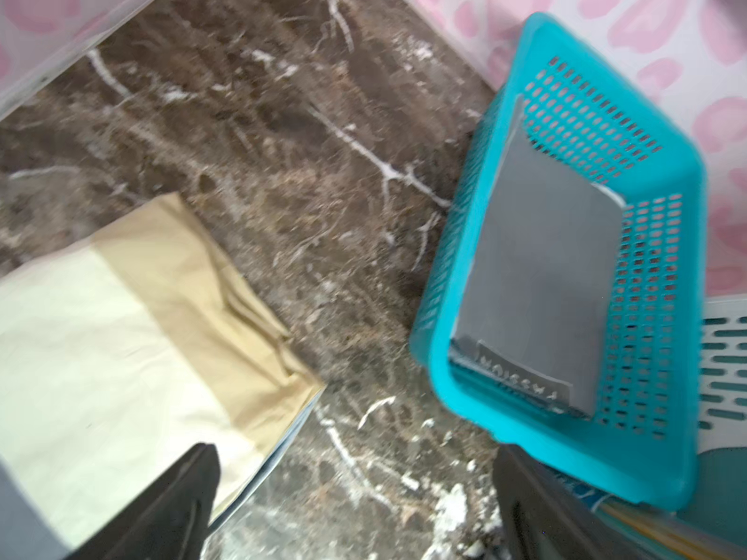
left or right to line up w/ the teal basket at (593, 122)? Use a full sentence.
The side of the gripper that the teal basket at (593, 122) is on is the right.
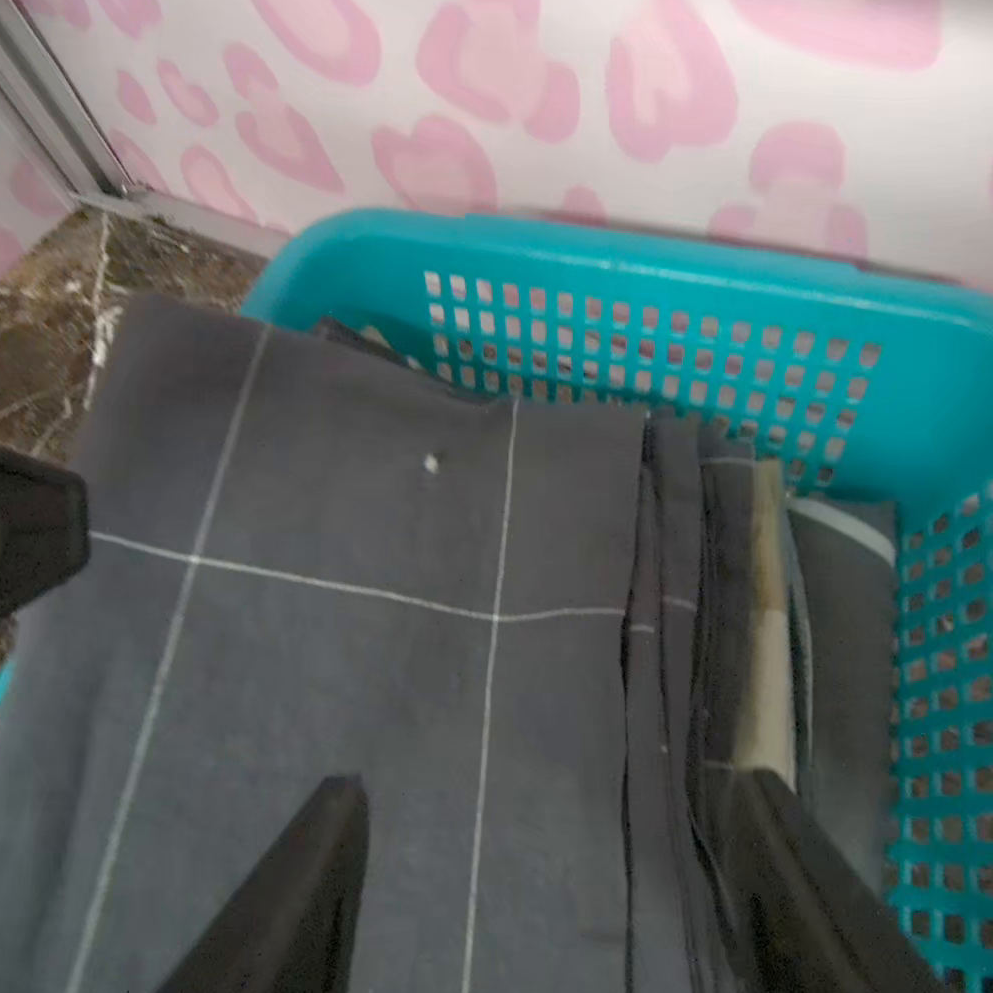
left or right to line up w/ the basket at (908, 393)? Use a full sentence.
The side of the gripper that the basket at (908, 393) is on is the right.
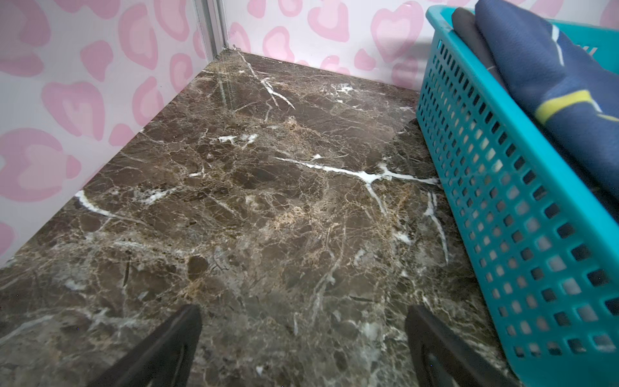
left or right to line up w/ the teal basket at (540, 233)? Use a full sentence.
The side of the gripper that the teal basket at (540, 233) is on is the right.
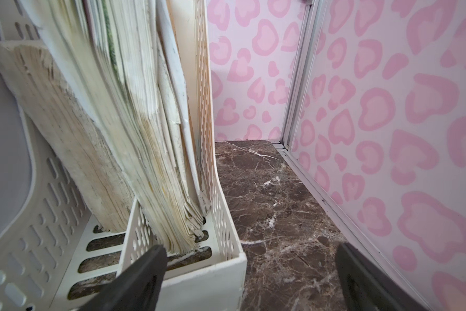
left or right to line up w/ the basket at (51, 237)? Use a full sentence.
The side of the gripper that the basket at (51, 237) is on is the left.
